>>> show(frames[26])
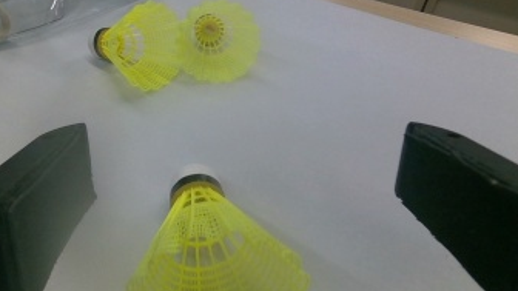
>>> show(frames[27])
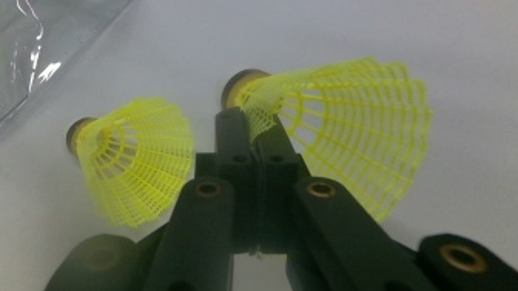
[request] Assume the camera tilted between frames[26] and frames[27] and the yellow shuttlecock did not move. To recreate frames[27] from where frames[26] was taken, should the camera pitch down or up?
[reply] Up.
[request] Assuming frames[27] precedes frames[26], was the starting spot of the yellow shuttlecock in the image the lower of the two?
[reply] Yes.
